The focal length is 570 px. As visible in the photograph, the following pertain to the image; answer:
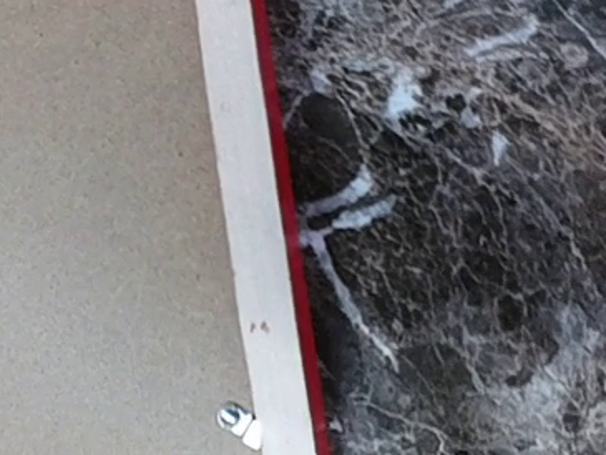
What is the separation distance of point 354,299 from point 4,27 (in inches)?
5.86

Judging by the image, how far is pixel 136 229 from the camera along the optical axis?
6.52 inches

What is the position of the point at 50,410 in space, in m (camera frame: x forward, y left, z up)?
(0.175, 0.086, -0.063)

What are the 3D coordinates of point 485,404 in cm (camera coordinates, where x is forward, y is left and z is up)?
(16.0, -5.5, -5.3)

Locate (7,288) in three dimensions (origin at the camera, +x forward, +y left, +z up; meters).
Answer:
(0.175, 0.100, -0.021)

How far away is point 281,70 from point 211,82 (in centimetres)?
2.5

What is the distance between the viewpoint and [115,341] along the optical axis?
6.65 inches

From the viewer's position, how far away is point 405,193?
0.160 m

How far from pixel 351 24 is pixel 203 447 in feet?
0.447

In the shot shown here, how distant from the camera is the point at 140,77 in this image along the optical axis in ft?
0.535

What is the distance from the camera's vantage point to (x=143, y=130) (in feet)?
0.538

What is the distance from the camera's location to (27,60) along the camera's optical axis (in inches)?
6.64

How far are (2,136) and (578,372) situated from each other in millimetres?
199

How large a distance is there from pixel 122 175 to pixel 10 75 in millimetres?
57

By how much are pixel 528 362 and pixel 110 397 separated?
13.0 cm

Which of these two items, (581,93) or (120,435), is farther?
(120,435)

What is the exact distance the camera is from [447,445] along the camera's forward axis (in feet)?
0.532

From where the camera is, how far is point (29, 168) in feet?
0.560

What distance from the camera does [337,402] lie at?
0.550 ft
